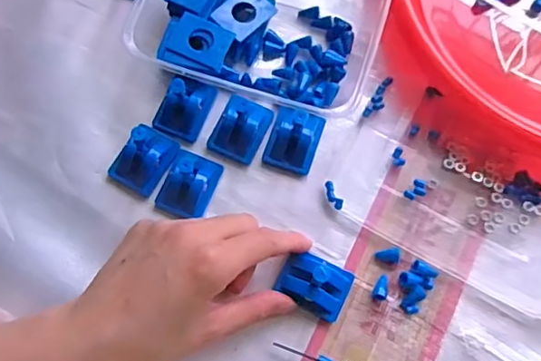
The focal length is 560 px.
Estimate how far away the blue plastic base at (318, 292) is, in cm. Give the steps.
Opposite edges: (281, 268), (346, 300)
Actual span ≈ 4.6 cm
Apparent span = √((346 − 281)² + (300 − 268)²) = 72 px
Depth = focal length × actual span / apparent span = 560 × 4.6 / 72 = 35.8 cm
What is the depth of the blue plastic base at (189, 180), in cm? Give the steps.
Opposite edges: (201, 156), (174, 218)
Actual span ≈ 4.5 cm
Apparent span = √((201 − 174)² + (218 − 156)²) = 68 px
Depth = focal length × actual span / apparent span = 560 × 4.5 / 68 = 37.1 cm
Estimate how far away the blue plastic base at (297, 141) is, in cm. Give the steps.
Opposite edges: (304, 109), (283, 171)
Actual span ≈ 4.5 cm
Apparent span = √((304 − 283)² + (171 − 109)²) = 65 px
Depth = focal length × actual span / apparent span = 560 × 4.5 / 65 = 38.8 cm
